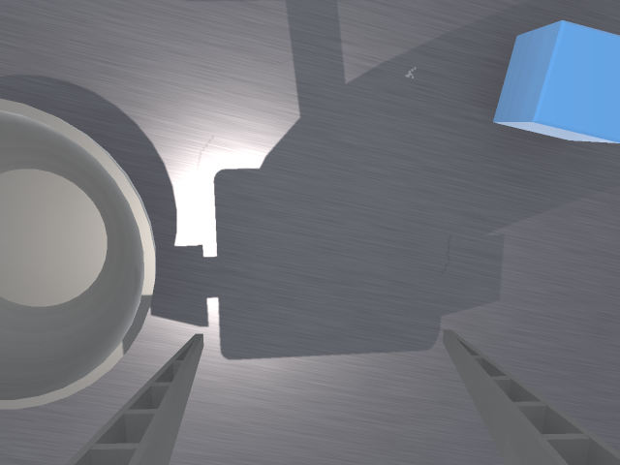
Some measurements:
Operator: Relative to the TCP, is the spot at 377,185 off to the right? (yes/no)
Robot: Yes.
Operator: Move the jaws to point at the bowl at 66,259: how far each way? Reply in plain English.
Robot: 8.6 centimetres to the left and 2.7 centimetres up should do it.
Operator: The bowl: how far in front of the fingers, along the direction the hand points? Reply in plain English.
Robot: Around 0.6 centimetres forward.
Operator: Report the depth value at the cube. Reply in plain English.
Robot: It's roughly 15.2 centimetres from the lens.
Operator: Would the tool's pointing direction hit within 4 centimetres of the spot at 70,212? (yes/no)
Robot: No.
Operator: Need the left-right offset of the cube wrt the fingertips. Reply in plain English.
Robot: Roughly 6.9 centimetres to the right.
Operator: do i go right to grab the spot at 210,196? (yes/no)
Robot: No.
